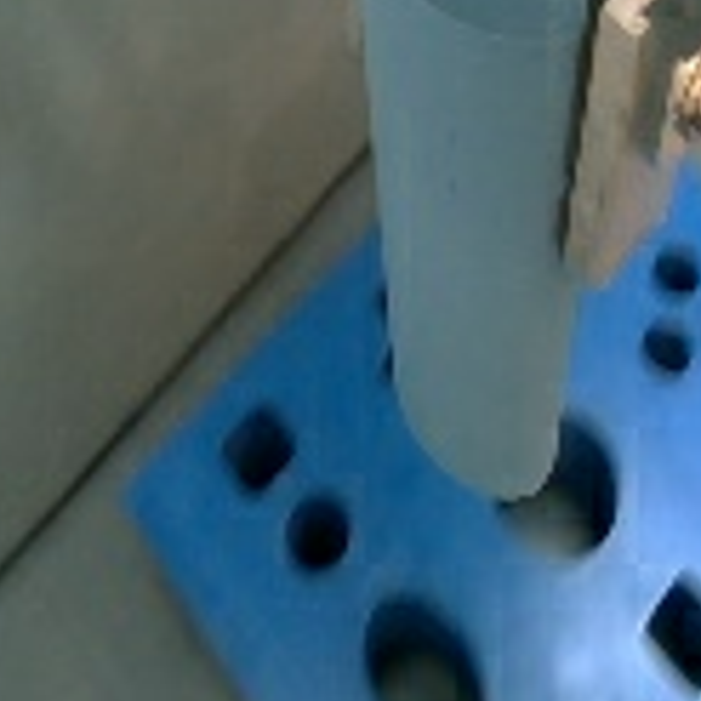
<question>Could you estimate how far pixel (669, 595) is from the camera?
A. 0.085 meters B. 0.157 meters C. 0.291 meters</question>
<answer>C</answer>
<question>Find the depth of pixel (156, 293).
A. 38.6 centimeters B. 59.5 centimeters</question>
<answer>A</answer>
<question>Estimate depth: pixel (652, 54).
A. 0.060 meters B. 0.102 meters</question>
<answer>B</answer>
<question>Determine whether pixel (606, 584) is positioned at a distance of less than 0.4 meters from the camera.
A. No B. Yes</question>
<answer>B</answer>
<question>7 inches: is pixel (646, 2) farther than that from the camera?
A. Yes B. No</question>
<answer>B</answer>
